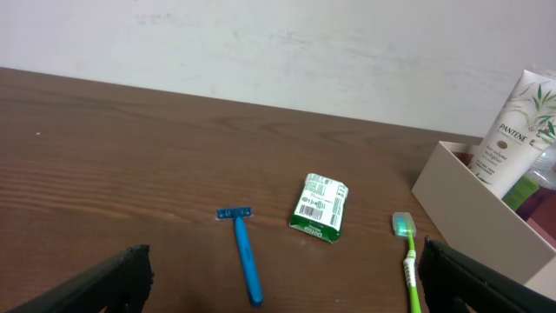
Which horizontal direction in the camera image points from the green-white toothbrush at (x=402, y=220) toward the tube at (x=519, y=137): right or left?
Answer: right
Along the image's horizontal, which way should someone push the green-white toothbrush at (x=402, y=220) to move it toward the tube at (x=519, y=137), right or left?
Answer: right
If the items were listed from top to bottom as they appear in the image, would the tube at (x=519, y=137) come before the green-white toothbrush at (x=402, y=220)?
Answer: yes
Turn the image upside down: which of the green-white toothbrush at (x=402, y=220) or the tube at (x=519, y=137) would now appear higher?
Answer: the green-white toothbrush
